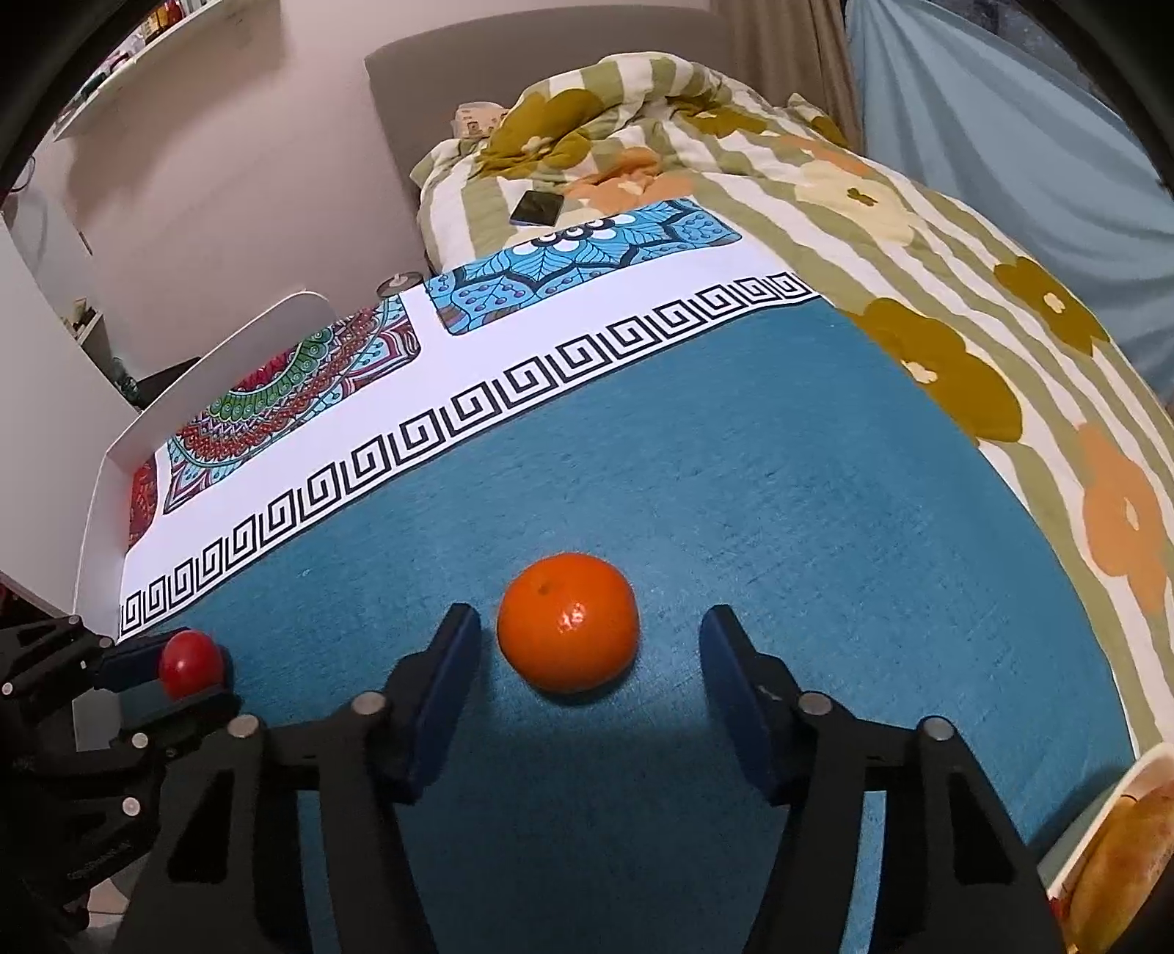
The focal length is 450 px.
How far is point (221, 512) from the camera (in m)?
0.17
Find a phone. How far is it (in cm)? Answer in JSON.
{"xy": [538, 207], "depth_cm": 65.1}
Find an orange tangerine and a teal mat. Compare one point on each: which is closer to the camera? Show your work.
Orange tangerine: pixel (568, 623), depth ≈ 10.0 cm
Teal mat: pixel (770, 514), depth ≈ 14.0 cm
Compare the depths: 10.0 < 14.0
Closer to the camera: orange tangerine
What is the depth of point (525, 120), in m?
0.66
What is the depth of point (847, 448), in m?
0.15
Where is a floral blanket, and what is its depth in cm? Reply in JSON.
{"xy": [917, 257], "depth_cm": 51.0}
